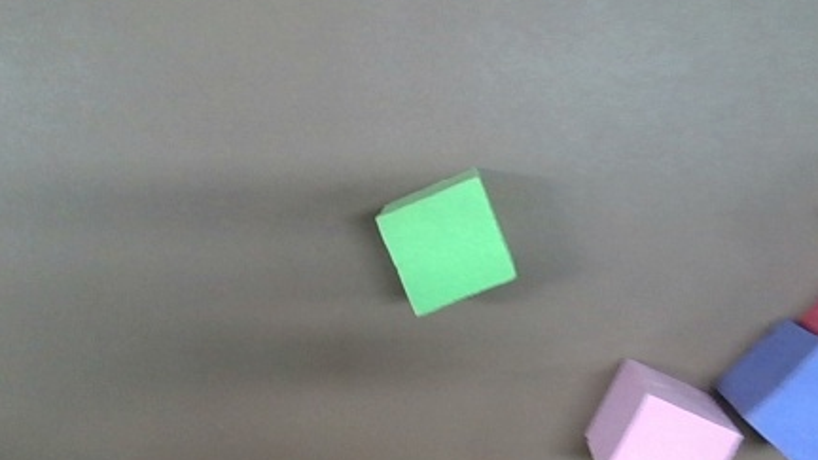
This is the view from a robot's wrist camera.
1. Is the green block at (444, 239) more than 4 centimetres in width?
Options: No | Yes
Yes
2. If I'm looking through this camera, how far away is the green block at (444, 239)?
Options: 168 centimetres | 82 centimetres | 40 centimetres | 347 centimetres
40 centimetres
